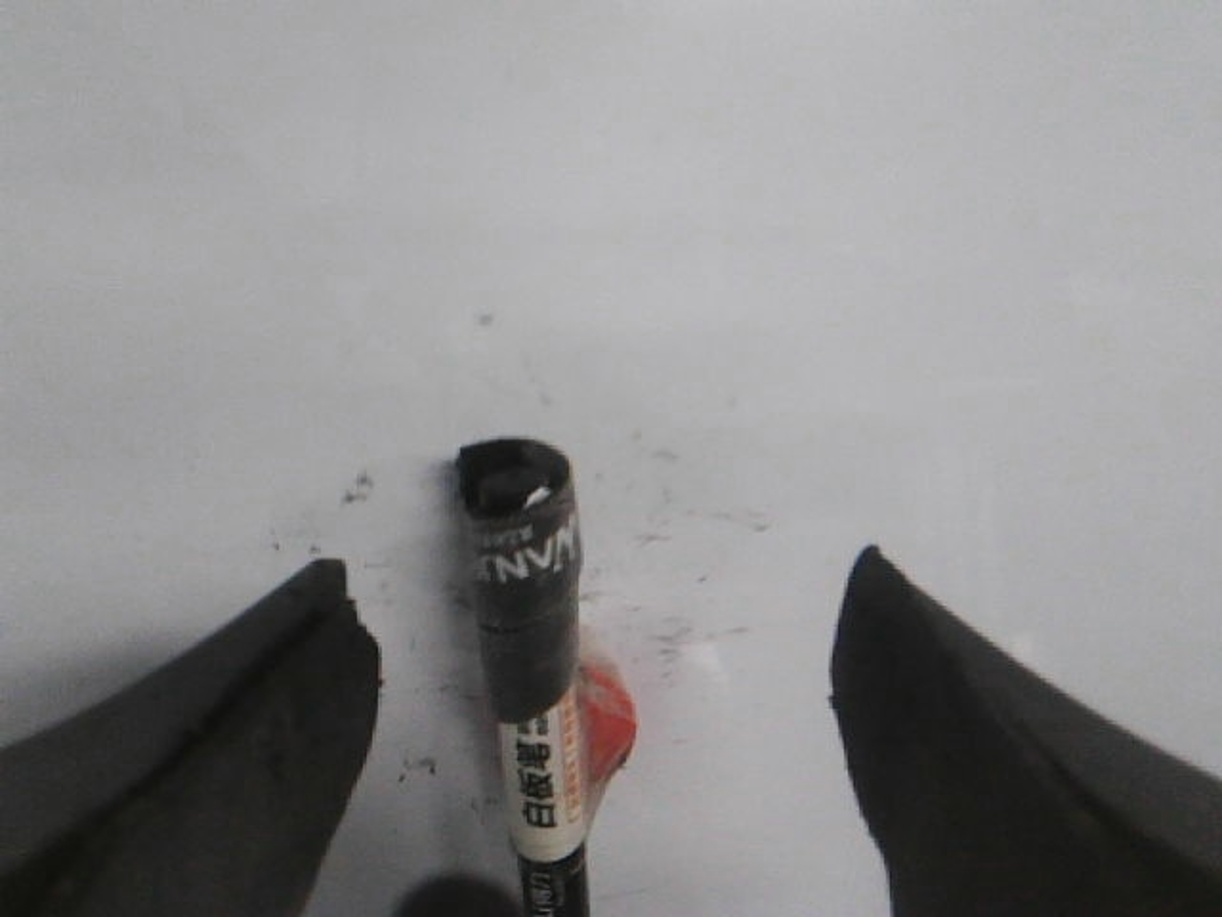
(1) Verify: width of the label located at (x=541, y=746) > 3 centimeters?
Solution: No.
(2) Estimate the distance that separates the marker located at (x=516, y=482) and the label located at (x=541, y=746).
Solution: Approximately 5.4 centimeters.
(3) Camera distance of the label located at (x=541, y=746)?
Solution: I'd say 17.8 centimeters.
